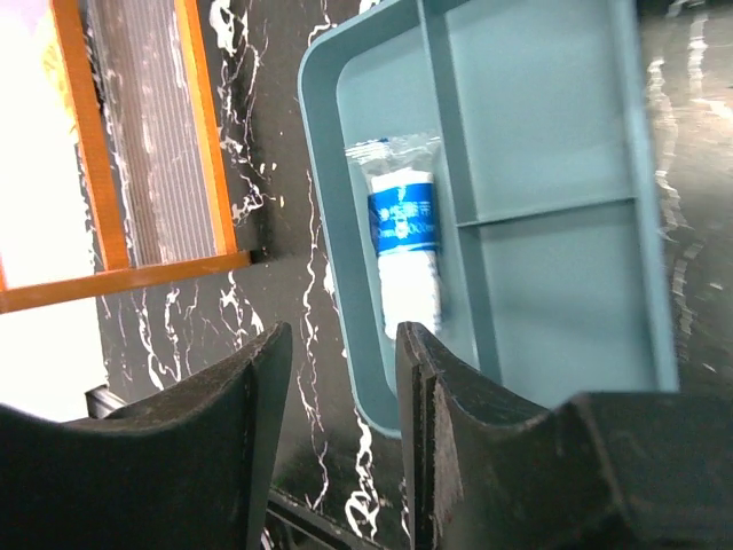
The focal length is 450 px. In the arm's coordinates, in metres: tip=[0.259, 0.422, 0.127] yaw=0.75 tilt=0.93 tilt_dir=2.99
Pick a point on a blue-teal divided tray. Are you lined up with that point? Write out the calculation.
Blue-teal divided tray: at (528, 86)
Going straight down, the gripper lands at: (464, 285)
Error right in the picture ≈ 0.021 m
Error up in the picture ≈ 0.091 m
Picture right, in the arm's axes = (cos(yaw), sin(yaw)) = (cos(0.75), sin(0.75)) = (0.732, 0.682)
Picture up, in the arm's axes = (-sin(yaw), cos(yaw)) = (-0.682, 0.732)
Move = error right × picture right + error up × picture up = 0.021 × (0.732, 0.682) + 0.091 × (-0.682, 0.732) = (-0.047, 0.081) m
Goal = tip + move = (0.259, 0.422) + (-0.047, 0.081) = (0.212, 0.503) m
Distance to move = √((-0.047)² + 0.081²) = 0.094 m
Lined up (within 0.02 m)? 0.094 ≥ 0.02, so no
